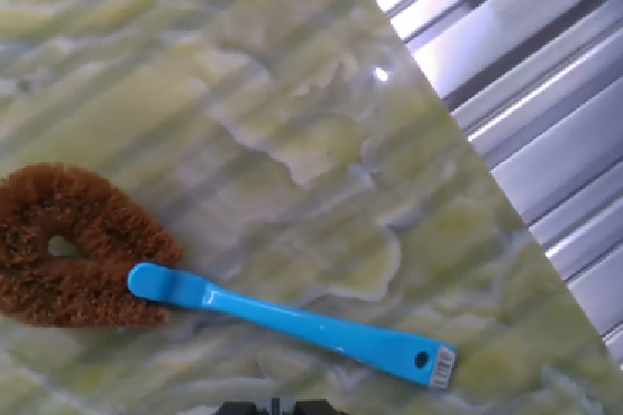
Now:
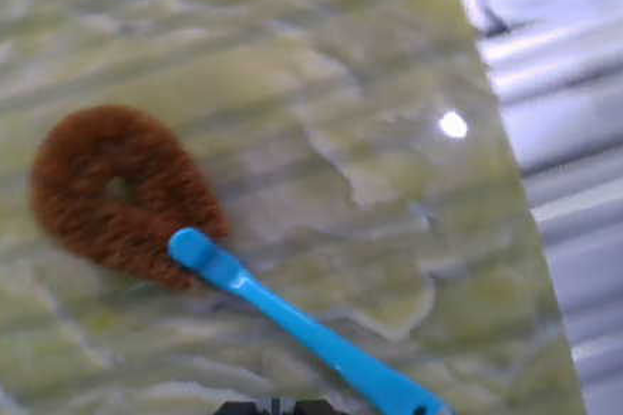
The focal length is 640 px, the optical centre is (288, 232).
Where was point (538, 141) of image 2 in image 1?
[456, 65]
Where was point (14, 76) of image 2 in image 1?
out of view
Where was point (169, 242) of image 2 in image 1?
[128, 282]
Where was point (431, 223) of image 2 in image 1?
[375, 179]
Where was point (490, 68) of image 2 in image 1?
[387, 13]
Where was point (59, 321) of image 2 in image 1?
[51, 393]
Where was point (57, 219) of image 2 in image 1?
[10, 297]
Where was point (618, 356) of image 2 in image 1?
[591, 245]
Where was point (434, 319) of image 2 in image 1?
[408, 268]
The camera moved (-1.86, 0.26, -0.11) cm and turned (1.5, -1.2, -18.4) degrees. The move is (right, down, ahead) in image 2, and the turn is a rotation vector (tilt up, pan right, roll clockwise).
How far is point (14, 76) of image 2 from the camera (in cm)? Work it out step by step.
Same point in image 1: out of view, so can't triangulate
Depth by eye ≈ 35.5 cm
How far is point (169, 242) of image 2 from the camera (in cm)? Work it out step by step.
Same point in image 1: (128, 282)
Lens distortion: small
Without the rotation = (128, 282) rotated by (-1.5, 1.2, 18.4) degrees = (132, 248)
Shift in x = 132 − 169 = -37 px
Pixels from centre = 132 − 288 = -156 px
Depth = (focal length × move right − pixels from centre × move ahead) / shift = (640 × (-1.86) − (-156) × (-0.11)) / (-37) = (-1190.4 − 17.16) / (-37) = -1207.56 / (-37) = 32.6 cm
